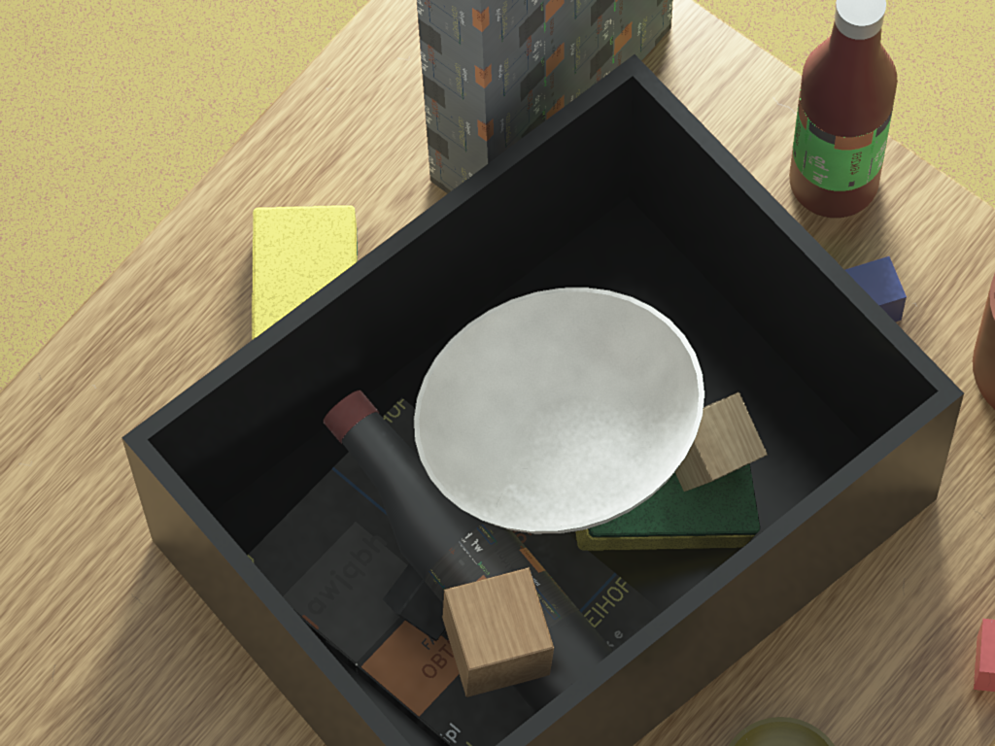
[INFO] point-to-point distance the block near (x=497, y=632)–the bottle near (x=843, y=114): 41 cm.
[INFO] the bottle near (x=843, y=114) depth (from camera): 220 cm.
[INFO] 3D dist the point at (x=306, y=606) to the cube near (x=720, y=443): 28 cm.
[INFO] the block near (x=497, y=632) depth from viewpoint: 204 cm.
